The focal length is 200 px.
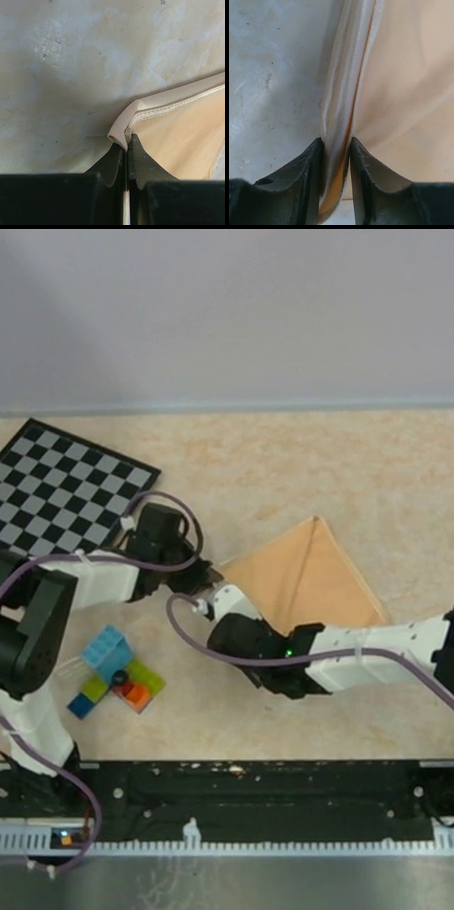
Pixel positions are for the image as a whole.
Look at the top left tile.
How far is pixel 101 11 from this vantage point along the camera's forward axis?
0.096 metres

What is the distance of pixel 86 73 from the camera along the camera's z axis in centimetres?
10.8

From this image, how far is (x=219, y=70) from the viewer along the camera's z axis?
193 mm

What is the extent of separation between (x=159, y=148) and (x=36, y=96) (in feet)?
0.437

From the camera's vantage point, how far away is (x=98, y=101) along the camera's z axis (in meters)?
0.122

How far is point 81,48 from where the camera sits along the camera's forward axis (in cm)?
9.9

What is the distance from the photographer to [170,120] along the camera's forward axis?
0.177m

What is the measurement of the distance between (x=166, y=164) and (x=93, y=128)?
0.420 feet

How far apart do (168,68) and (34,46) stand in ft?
0.307

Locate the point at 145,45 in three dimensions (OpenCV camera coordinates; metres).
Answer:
(0.020, -0.040, 0.122)

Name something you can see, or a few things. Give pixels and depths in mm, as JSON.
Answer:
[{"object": "napkin", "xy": [187, 126], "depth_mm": 207}]

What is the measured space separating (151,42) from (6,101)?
8.6 centimetres

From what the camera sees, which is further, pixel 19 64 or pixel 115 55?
pixel 115 55

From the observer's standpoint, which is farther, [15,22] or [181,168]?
[181,168]

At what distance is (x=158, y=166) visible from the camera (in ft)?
0.286

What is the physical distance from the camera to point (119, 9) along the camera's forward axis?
10.0cm

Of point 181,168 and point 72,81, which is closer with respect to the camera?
point 72,81

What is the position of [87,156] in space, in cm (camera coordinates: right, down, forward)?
(-1.7, 3.0, 14.2)
